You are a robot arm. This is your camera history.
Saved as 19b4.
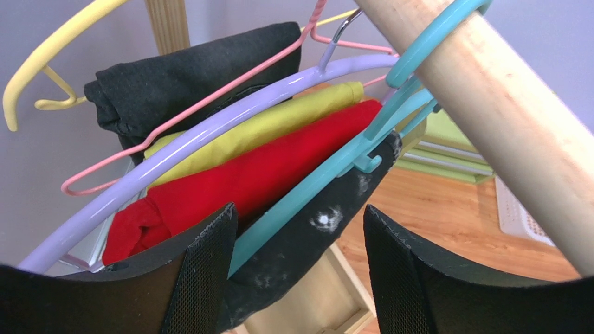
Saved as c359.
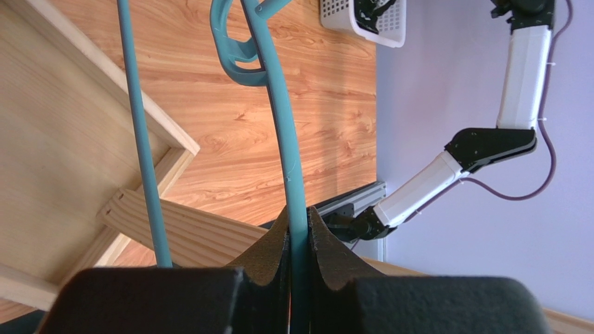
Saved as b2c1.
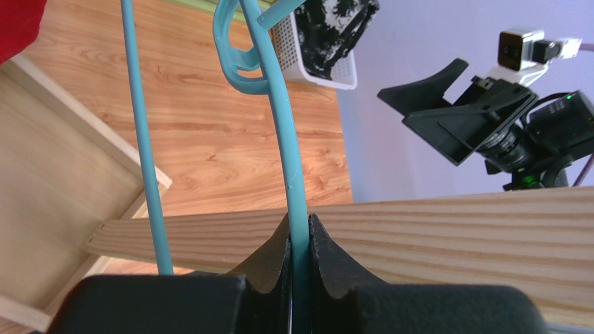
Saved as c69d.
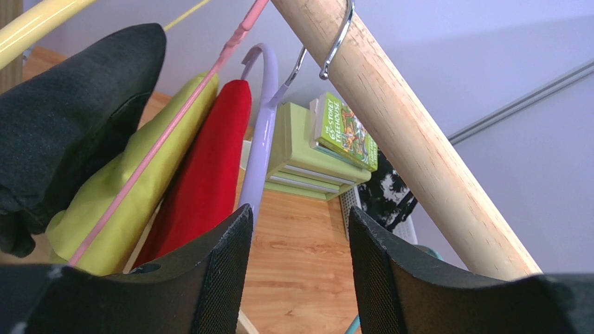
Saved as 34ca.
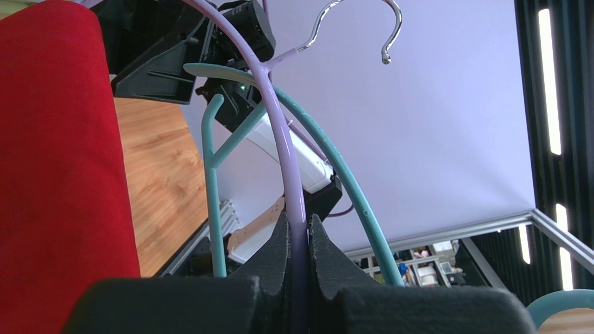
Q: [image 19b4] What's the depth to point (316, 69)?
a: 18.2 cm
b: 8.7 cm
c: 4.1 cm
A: a
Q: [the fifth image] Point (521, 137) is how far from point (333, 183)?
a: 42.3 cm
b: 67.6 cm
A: b
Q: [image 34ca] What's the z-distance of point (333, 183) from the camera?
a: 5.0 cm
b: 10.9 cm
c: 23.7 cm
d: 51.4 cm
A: d
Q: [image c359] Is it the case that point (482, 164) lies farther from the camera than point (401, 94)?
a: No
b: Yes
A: a
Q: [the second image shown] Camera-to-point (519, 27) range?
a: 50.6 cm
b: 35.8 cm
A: a
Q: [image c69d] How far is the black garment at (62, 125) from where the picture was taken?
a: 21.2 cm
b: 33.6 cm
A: a
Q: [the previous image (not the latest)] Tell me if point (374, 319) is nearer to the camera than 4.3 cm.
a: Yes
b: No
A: b
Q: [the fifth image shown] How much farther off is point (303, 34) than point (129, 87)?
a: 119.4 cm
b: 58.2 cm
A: b
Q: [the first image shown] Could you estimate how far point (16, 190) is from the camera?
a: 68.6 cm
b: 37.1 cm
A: b
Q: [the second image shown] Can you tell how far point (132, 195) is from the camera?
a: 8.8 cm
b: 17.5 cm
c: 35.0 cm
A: c
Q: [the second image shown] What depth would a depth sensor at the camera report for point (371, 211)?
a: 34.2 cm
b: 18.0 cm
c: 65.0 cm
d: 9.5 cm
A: c
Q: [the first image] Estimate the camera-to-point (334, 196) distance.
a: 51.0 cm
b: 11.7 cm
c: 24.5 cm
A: c
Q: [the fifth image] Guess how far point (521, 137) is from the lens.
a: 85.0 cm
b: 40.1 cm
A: a
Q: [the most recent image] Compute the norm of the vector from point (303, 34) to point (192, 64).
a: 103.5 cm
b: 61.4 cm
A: b
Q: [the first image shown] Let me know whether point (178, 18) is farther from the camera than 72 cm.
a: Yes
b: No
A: b
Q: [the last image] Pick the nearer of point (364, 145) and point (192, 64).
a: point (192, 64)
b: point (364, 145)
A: a
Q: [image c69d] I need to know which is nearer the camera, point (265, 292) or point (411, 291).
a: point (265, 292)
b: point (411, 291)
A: b
